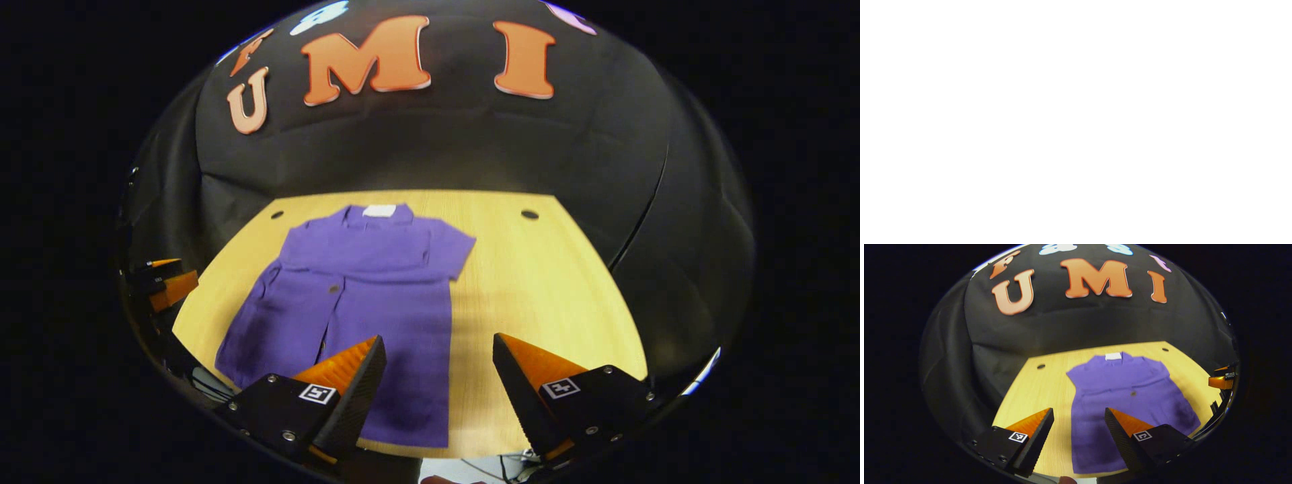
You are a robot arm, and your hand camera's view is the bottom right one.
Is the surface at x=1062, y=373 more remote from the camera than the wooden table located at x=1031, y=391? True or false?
true
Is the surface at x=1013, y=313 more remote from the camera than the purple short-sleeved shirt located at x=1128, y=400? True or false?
true
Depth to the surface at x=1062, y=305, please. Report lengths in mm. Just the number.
503
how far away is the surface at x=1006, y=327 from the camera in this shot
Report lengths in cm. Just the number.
57.3
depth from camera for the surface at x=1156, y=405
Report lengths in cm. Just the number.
28.3
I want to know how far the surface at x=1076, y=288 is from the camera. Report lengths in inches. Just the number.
16.5
